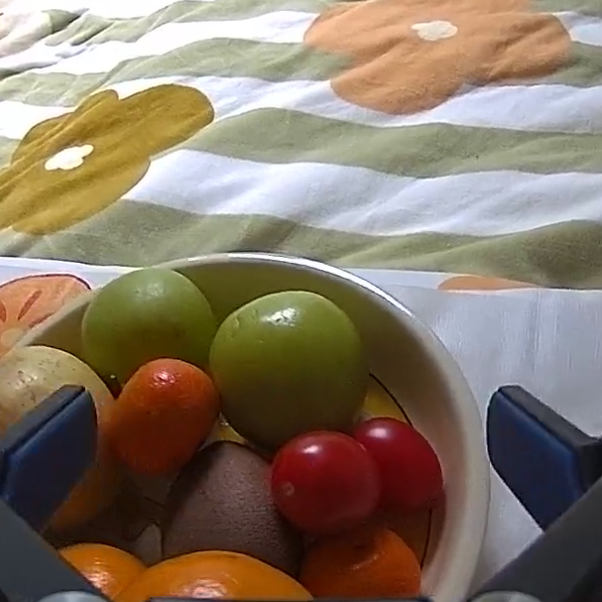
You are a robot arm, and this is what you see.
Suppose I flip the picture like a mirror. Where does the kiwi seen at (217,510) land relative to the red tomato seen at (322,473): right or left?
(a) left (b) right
b
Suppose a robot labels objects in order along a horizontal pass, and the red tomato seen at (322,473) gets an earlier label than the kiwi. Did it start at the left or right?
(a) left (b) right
b
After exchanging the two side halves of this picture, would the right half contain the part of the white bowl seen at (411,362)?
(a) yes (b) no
b
